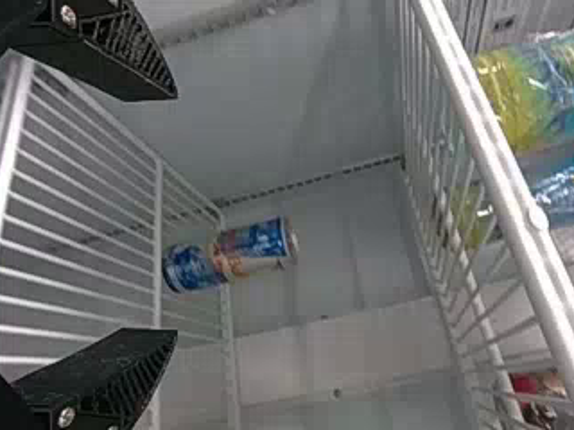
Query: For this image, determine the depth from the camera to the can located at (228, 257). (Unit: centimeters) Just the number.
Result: 38.5
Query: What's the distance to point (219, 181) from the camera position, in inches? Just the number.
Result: 20.9
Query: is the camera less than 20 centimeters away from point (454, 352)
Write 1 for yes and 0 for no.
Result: 0
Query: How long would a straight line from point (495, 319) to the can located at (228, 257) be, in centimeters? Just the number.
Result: 31.5
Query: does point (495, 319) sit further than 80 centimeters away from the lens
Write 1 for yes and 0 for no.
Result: 0
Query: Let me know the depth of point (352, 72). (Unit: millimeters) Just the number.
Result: 379
